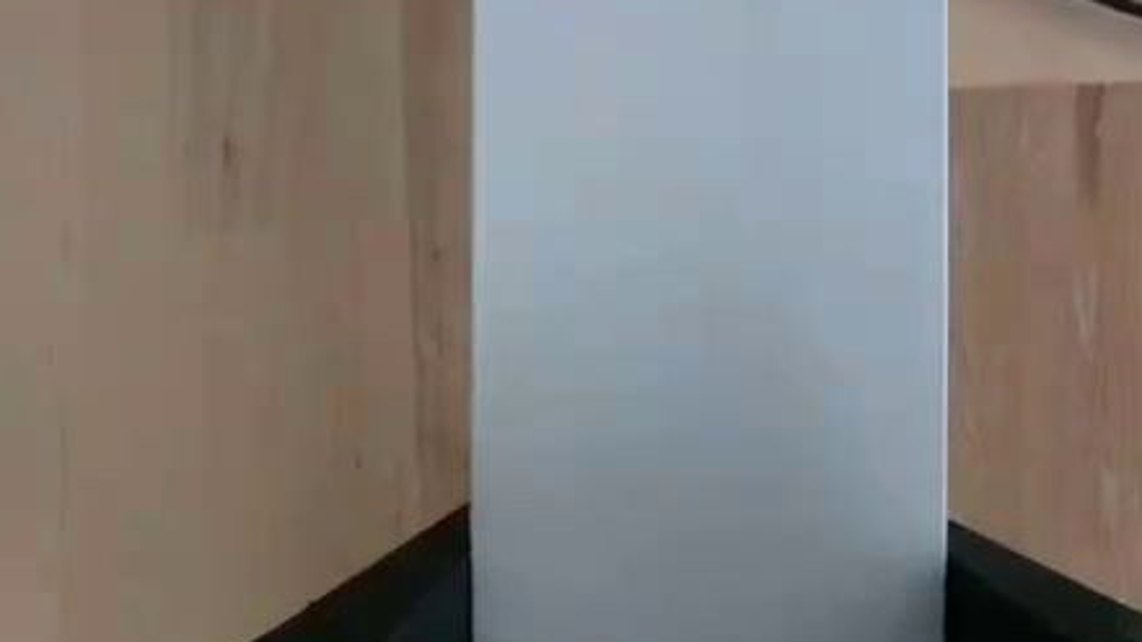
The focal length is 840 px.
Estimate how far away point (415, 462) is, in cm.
14.6
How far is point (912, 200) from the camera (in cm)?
8.7
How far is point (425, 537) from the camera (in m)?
0.092
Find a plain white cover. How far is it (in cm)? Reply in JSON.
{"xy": [710, 190], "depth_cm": 8.8}
